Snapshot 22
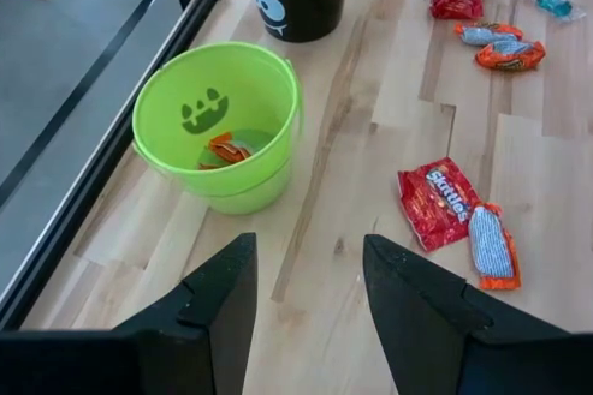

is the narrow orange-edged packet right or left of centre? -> Right.
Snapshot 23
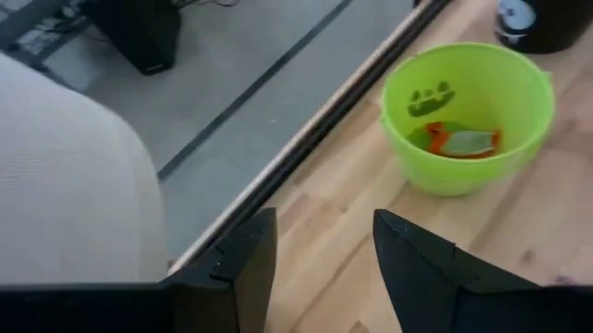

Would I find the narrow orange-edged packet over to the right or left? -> Right.
